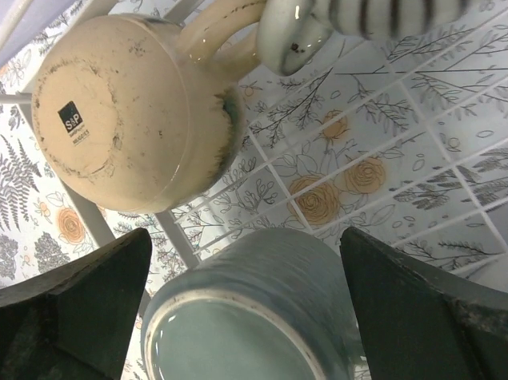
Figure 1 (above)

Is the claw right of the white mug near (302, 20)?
No
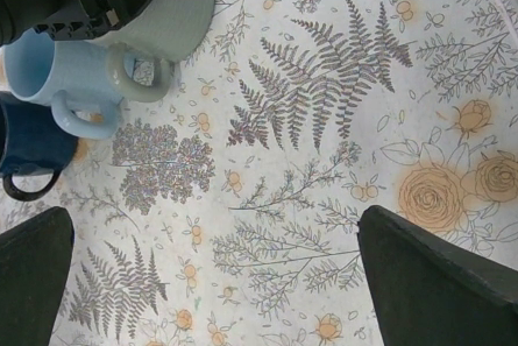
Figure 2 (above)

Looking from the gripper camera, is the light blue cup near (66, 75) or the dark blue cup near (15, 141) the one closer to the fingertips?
The light blue cup
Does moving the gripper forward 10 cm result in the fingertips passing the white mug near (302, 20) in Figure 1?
Yes
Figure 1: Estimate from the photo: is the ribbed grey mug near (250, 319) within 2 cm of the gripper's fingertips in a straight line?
No
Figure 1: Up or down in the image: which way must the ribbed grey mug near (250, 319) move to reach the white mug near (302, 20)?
Up
